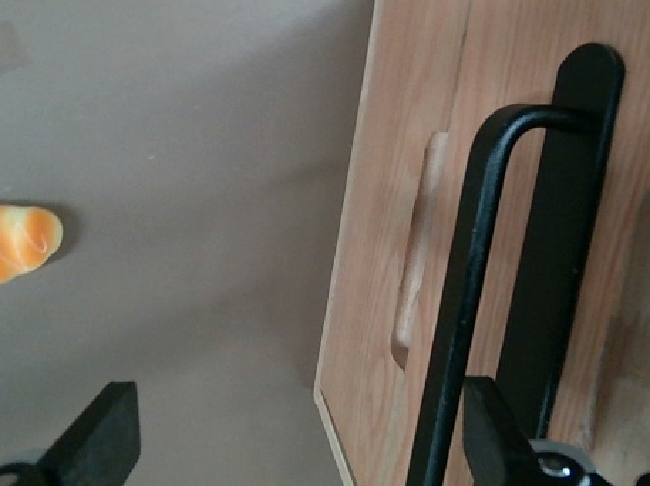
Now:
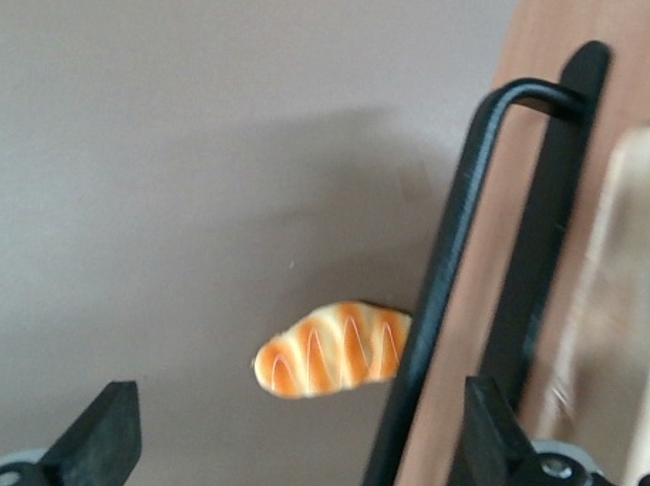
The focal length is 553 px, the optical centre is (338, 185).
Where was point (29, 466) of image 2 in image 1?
on the gripper
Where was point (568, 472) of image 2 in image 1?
on the gripper
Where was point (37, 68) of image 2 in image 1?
out of view
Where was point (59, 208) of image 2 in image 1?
out of view
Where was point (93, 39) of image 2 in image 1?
out of view
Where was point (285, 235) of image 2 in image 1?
out of view
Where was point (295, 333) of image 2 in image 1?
out of view
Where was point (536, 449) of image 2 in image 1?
on the gripper
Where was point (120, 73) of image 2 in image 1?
out of view
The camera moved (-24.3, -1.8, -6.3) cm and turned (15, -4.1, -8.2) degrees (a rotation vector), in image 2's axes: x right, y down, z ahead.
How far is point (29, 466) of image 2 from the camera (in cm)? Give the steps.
In image 1: it moves with the camera, so can't triangulate
Depth ≈ 10.5 cm
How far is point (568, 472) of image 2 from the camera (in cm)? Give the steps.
In image 1: it moves with the camera, so can't triangulate
Depth ≈ 10.0 cm
